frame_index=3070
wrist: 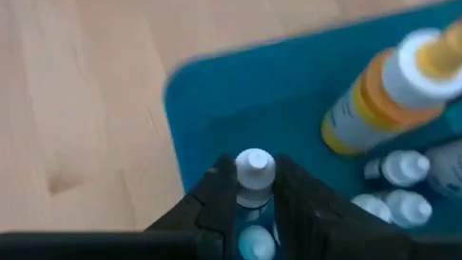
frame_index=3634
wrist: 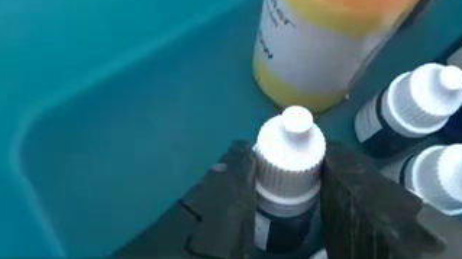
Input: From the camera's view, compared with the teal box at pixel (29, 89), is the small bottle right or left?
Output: right
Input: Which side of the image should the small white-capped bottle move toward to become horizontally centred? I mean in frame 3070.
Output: left
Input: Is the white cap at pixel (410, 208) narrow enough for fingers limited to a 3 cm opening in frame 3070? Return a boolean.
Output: true
